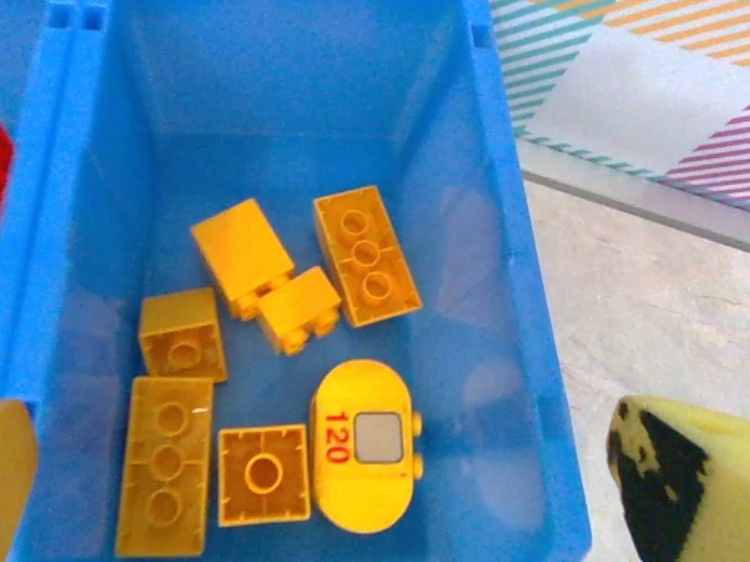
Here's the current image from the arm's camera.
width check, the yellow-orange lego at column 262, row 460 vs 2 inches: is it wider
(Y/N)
N
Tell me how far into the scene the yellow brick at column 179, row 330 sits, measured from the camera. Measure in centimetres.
24.5 centimetres
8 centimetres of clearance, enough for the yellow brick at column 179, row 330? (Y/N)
Y
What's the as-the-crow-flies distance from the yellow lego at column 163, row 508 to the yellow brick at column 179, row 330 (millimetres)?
67 millimetres
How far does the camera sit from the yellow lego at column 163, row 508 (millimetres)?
215 millimetres
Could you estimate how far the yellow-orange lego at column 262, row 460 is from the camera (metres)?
0.216 metres
